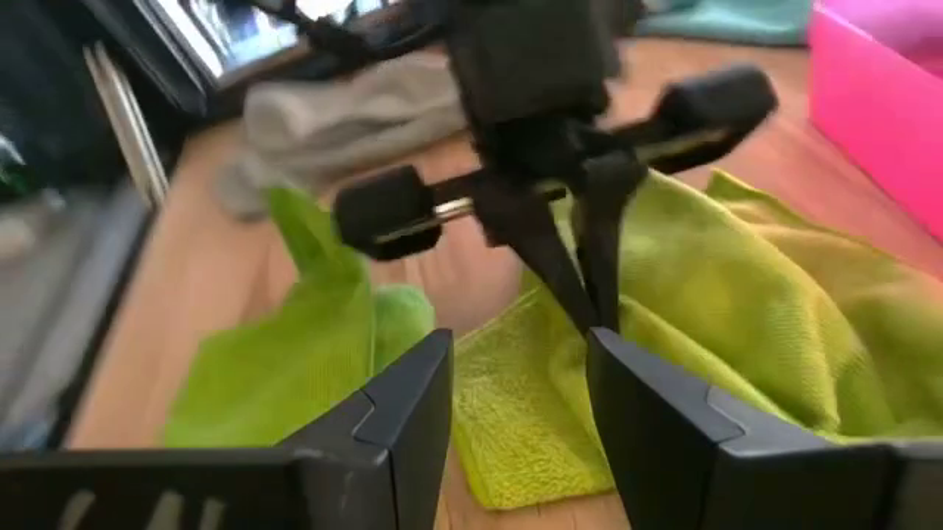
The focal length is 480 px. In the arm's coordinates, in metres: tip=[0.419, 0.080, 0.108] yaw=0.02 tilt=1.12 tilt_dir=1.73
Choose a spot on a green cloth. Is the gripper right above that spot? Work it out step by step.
Green cloth: pixel (787, 311)
Going straight down, the gripper lands at: (580, 498)
Error right in the picture ≈ 0.092 m
Error up in the picture ≈ 0.055 m
Picture right, in the arm's axes = (cos(yaw), sin(yaw)) = (cos(0.02), sin(0.02)) = (1.000, 0.020)
Picture up, in the arm's axes = (-sin(yaw), cos(yaw)) = (-0.020, 1.000)
Move = error right × picture right + error up × picture up = 0.092 × (1.000, 0.020) + 0.055 × (-0.020, 1.000) = (0.091, 0.057) m
New position = tip + move = (0.419, 0.080) + (0.091, 0.057) = (0.510, 0.137) m
Distance to move = √(0.091² + 0.057²) = 0.107 m
Lined up (within 0.02 m)? 0.107 ≥ 0.02, so no
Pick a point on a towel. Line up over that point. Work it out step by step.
Towel: pixel (768, 22)
Going straight down, the gripper lands at: (580, 498)
Error right in the picture ≈ 0.186 m
Error up in the picture ≈ 0.318 m
Picture right, in the arm's axes = (cos(yaw), sin(yaw)) = (cos(0.02), sin(0.02)) = (1.000, 0.020)
Picture up, in the arm's axes = (-sin(yaw), cos(yaw)) = (-0.020, 1.000)
Move = error right × picture right + error up × picture up = 0.186 × (1.000, 0.020) + 0.318 × (-0.020, 1.000) = (0.180, 0.322) m
New position = tip + move = (0.419, 0.080) + (0.180, 0.322) = (0.599, 0.402) m
Distance to move = √(0.180² + 0.322²) = 0.369 m
Lined up before moving (within 0.02 m)? 0.369 ≥ 0.02, so no
